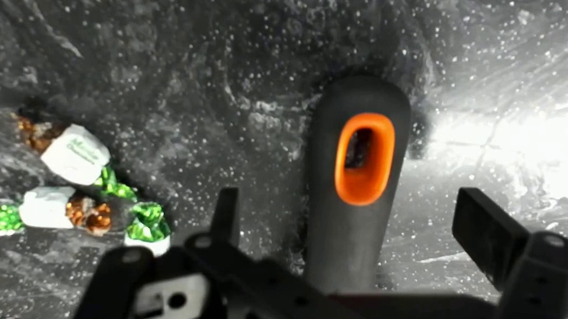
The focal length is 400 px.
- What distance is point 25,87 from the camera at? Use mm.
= 159
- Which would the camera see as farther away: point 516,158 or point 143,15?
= point 516,158
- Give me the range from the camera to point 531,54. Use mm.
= 157
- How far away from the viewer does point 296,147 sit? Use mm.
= 176
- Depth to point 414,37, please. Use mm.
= 153
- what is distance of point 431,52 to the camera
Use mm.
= 156
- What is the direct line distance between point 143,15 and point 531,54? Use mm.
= 148
